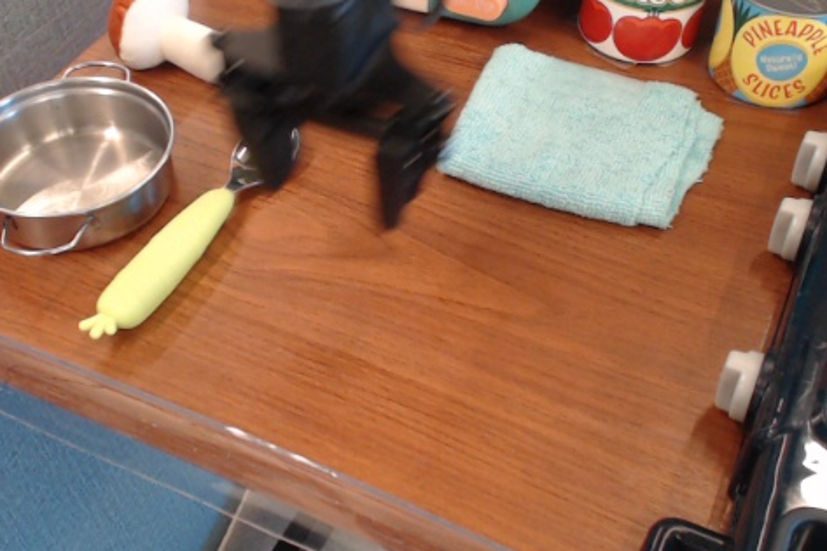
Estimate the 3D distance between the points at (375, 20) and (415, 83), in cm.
2.8
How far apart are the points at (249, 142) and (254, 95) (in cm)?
2.0
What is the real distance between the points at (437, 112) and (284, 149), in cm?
9.1
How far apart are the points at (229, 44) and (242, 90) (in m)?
0.018
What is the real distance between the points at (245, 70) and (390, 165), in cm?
7.0
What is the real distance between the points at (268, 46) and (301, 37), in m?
0.036
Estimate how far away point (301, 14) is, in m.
0.368
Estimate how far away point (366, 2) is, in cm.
38.0
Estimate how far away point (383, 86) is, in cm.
39.0
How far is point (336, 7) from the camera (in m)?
0.360
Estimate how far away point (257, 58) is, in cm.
40.3
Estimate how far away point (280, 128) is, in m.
0.440
